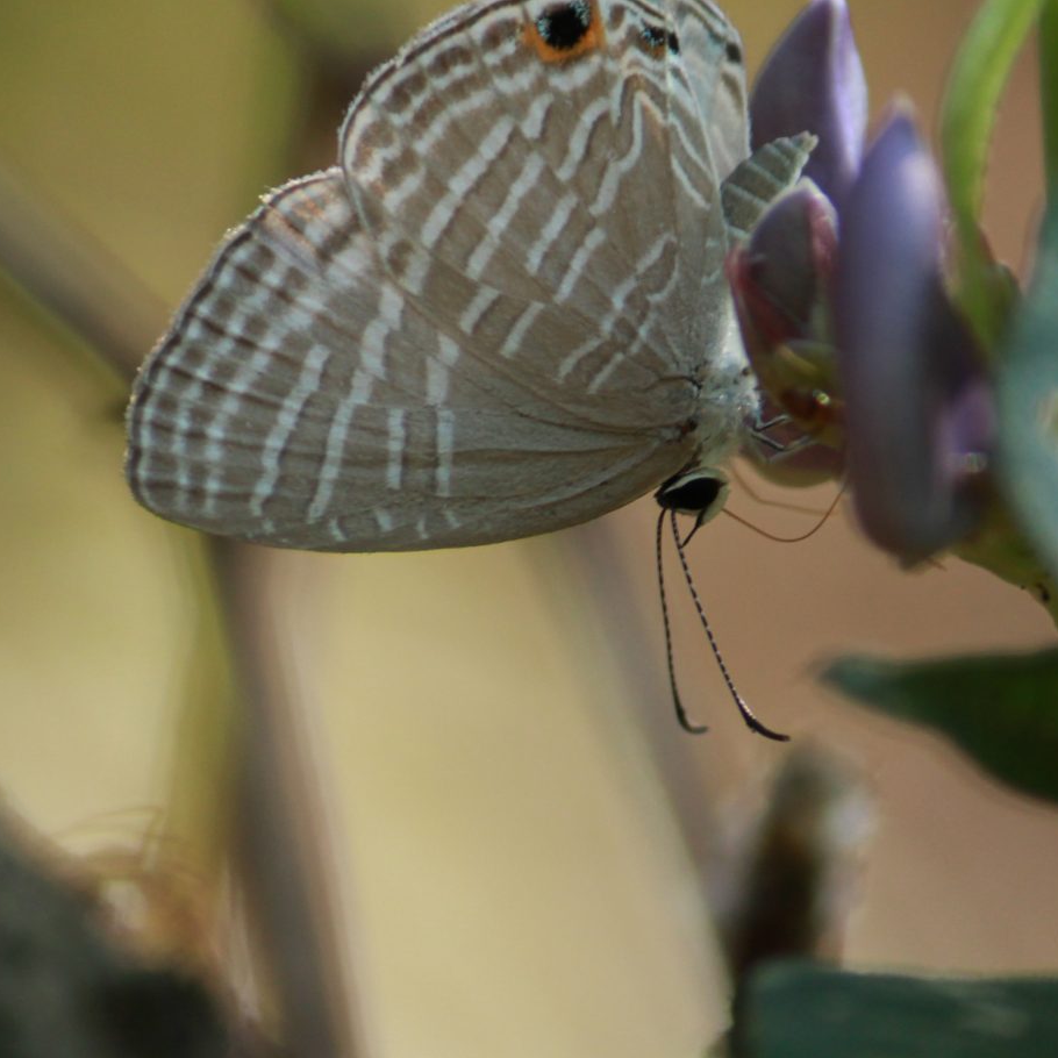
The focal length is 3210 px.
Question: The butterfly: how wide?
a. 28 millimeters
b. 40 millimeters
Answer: a

